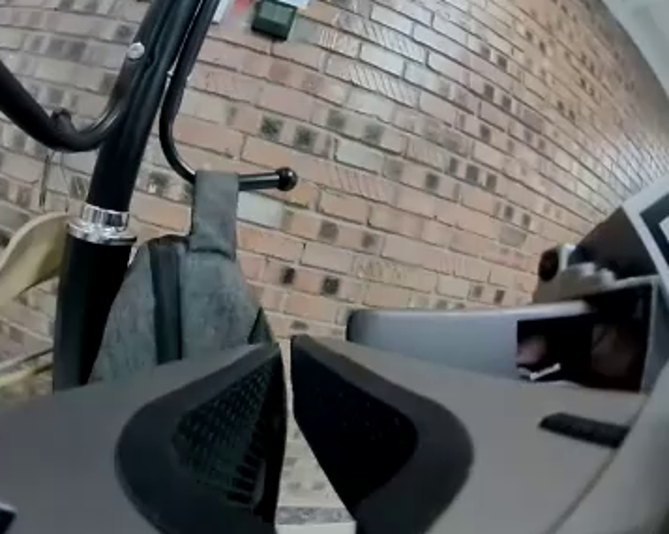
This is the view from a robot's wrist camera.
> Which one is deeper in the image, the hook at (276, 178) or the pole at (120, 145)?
hook
